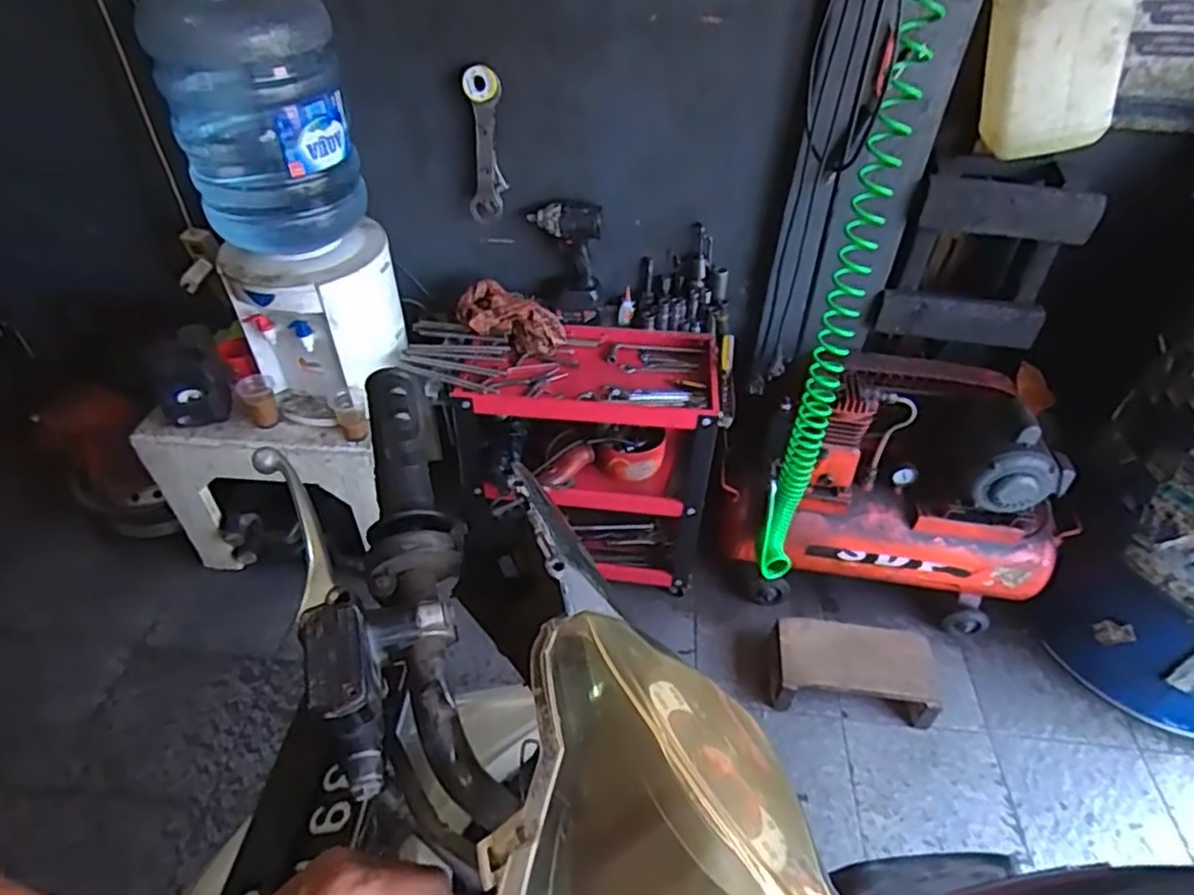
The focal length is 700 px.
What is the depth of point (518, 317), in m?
1.34
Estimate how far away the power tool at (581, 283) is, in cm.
136.7
